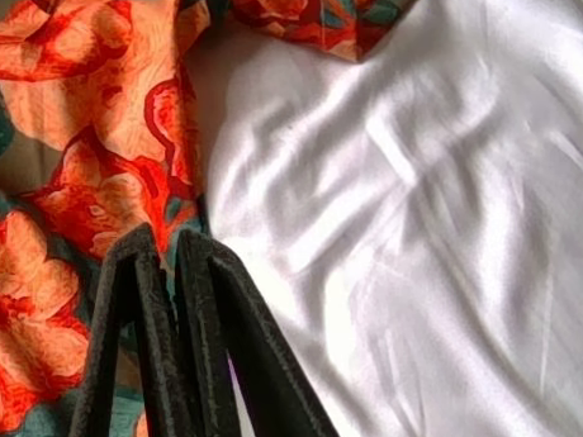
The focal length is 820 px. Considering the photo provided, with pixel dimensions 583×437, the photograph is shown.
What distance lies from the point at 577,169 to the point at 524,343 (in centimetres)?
9.7

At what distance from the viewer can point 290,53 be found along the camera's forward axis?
406mm

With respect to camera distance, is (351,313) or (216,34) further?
(216,34)

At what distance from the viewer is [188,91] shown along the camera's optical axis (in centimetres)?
36.6

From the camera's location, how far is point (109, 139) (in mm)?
365

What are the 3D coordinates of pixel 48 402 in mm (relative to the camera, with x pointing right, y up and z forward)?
(-87, -66, 279)

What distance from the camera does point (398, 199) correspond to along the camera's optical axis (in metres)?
0.366

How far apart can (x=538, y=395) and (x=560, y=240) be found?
7.5 centimetres

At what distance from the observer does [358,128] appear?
0.386m

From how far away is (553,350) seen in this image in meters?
0.332

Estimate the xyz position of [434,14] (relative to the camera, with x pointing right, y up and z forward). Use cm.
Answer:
(6.8, 10.2, 44.3)

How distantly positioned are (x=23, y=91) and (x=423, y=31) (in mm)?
201

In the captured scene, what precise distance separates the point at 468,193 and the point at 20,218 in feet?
0.625

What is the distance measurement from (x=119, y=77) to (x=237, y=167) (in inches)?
2.88

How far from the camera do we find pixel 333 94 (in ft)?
1.299

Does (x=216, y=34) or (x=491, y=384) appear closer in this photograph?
(x=491, y=384)

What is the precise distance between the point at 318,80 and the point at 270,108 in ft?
0.097

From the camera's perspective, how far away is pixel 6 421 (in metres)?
0.274

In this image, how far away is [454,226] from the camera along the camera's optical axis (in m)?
0.361

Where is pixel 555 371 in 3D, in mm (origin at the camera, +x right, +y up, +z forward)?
(95, -58, 326)
